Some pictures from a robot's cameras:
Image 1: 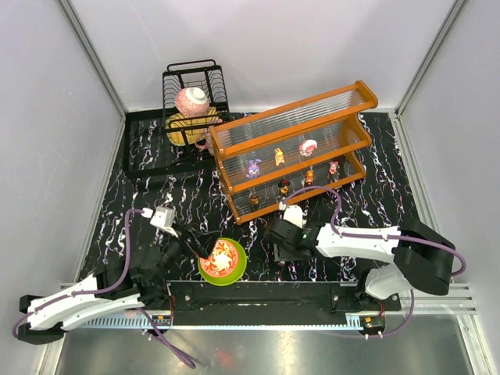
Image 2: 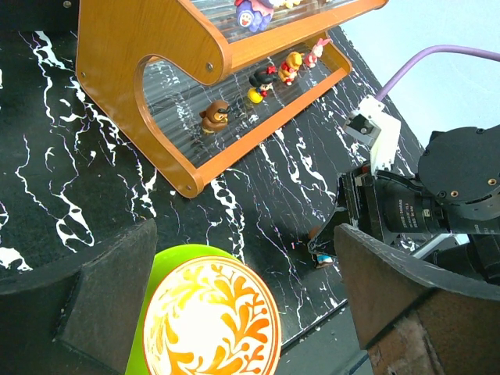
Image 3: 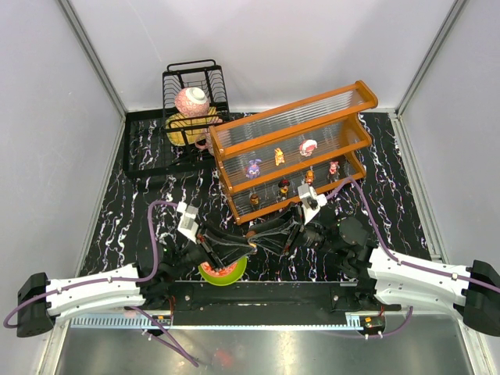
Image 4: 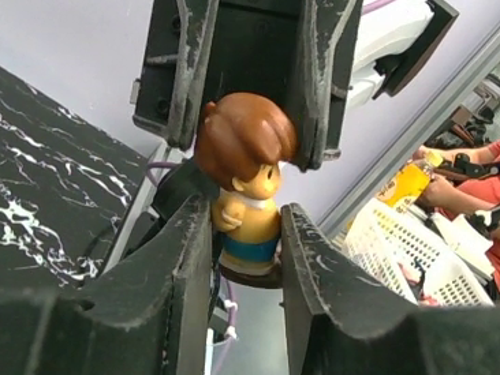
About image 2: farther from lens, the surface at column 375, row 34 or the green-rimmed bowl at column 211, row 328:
The surface at column 375, row 34.
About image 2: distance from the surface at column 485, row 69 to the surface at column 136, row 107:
71.6 centimetres.
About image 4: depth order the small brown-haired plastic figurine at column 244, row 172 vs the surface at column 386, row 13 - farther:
The surface at column 386, row 13.
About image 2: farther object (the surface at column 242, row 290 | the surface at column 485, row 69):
The surface at column 485, row 69.
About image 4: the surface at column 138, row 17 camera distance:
71.6 centimetres.
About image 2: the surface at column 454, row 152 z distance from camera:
21.8 centimetres.
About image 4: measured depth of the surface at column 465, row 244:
131.8 centimetres.
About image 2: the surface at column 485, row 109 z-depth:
65.2 centimetres.
